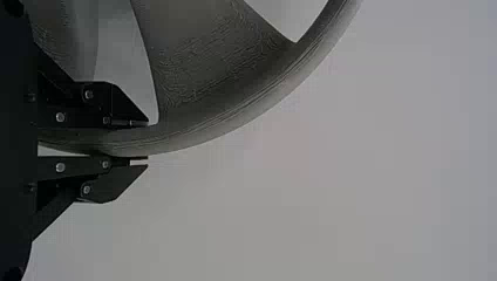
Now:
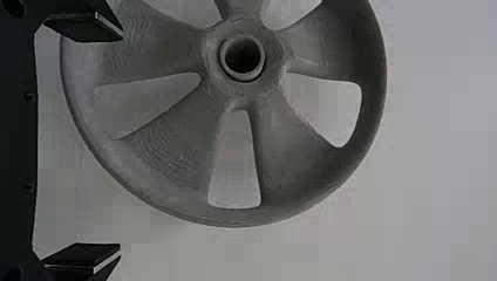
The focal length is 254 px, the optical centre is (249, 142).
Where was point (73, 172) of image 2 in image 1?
out of view
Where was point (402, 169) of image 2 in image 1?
[407, 101]
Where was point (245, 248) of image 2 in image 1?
[164, 193]
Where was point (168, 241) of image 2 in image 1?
hidden
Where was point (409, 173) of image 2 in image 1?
[417, 109]
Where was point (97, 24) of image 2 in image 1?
moved
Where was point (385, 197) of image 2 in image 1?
[373, 140]
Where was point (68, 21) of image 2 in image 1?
out of view
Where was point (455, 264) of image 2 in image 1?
[465, 244]
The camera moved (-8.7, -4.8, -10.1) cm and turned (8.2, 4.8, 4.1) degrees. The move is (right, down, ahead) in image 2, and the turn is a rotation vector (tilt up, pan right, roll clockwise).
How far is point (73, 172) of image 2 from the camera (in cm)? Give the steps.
Same point in image 1: out of view, so can't triangulate
Depth by eye ≈ 31.0 cm
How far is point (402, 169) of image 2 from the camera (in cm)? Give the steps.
Same point in image 1: (407, 101)
Lens distortion: small
Corrected for the turn = (407, 101) rotated by (-8.2, -4.8, -4.1) degrees = (375, 129)
Parallax in y = 129 - 169 = -40 px
Pixels from centre = 129 - 142 = -13 px
Depth = (focal length × move down - pixels from centre × move ahead) / parallax = (254 × (-4.8) - (-13) × (-10.1)) / (-40) = (-1219.2 - 131.3) / (-40) = -1350.5 / (-40) = 33.8 cm
